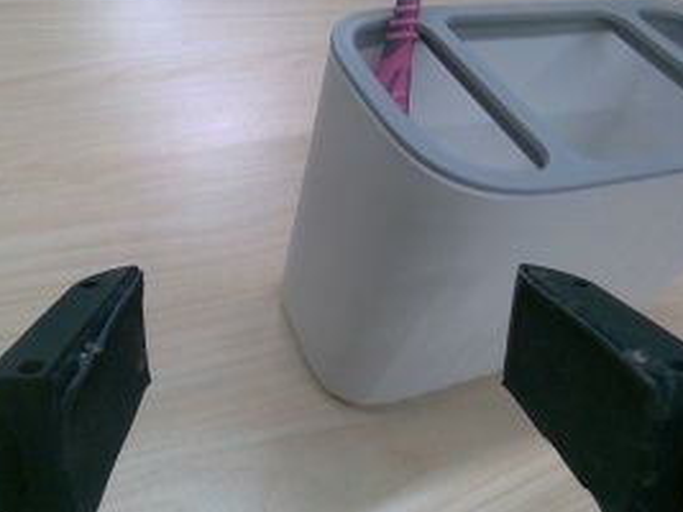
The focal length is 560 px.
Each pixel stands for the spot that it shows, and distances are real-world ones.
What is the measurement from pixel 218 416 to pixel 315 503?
43mm

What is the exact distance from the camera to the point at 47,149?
0.810 ft

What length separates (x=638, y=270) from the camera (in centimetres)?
19.4

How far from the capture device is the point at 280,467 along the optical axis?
7.14 inches

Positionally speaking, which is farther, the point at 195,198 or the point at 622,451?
the point at 195,198

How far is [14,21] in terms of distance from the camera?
30.7 cm

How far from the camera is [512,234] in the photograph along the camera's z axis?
136 mm

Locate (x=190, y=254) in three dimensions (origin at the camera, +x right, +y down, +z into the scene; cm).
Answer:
(-6.4, 0.0, 22.8)

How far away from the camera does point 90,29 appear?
12.63 inches

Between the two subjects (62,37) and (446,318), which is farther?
(62,37)

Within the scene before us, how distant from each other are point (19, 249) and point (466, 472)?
189mm

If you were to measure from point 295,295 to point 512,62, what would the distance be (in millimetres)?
109

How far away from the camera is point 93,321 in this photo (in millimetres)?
76

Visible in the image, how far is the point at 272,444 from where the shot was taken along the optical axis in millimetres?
186

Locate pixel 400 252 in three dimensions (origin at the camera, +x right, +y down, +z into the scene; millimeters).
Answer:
(14, -1, 144)

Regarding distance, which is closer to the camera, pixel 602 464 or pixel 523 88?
pixel 602 464

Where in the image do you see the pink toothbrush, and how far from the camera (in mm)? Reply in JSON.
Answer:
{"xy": [400, 37], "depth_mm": 157}
